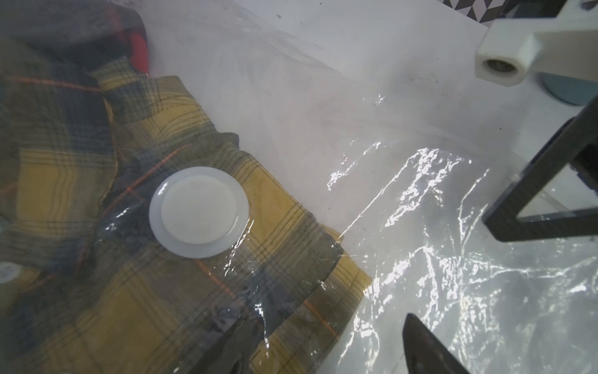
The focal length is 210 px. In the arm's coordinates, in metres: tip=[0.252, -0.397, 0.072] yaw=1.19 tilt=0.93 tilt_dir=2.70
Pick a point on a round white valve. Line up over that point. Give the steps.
Round white valve: at (199, 211)
Going straight down, the gripper lands at: (303, 309)
Error right in the picture ≈ -0.072 m
Error up in the picture ≈ 0.055 m
Picture right, in the arm's axes = (cos(yaw), sin(yaw)) = (cos(1.19), sin(1.19)) = (0.372, 0.928)
Picture up, in the arm's axes = (-sin(yaw), cos(yaw)) = (-0.928, 0.372)
Move = error right × picture right + error up × picture up = -0.072 × (0.372, 0.928) + 0.055 × (-0.928, 0.372) = (-0.078, -0.046) m
Goal = tip + move = (0.252, -0.397) + (-0.078, -0.046) = (0.174, -0.443) m
Distance to move = √((-0.078)² + (-0.046)²) = 0.091 m
Already lined up (within 0.02 m)? 0.091 ≥ 0.02, so no
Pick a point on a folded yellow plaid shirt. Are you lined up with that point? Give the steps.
Folded yellow plaid shirt: at (80, 201)
Going straight down, the gripper lands at: (303, 309)
Error right in the picture ≈ -0.141 m
Error up in the picture ≈ 0.057 m
Picture right, in the arm's axes = (cos(yaw), sin(yaw)) = (cos(1.19), sin(1.19)) = (0.372, 0.928)
Picture up, in the arm's axes = (-sin(yaw), cos(yaw)) = (-0.928, 0.372)
Move = error right × picture right + error up × picture up = -0.141 × (0.372, 0.928) + 0.057 × (-0.928, 0.372) = (-0.105, -0.110) m
Goal = tip + move = (0.252, -0.397) + (-0.105, -0.110) = (0.147, -0.507) m
Distance to move = √((-0.105)² + (-0.110)²) = 0.152 m
Lined up (within 0.02 m)? 0.152 ≥ 0.02, so no
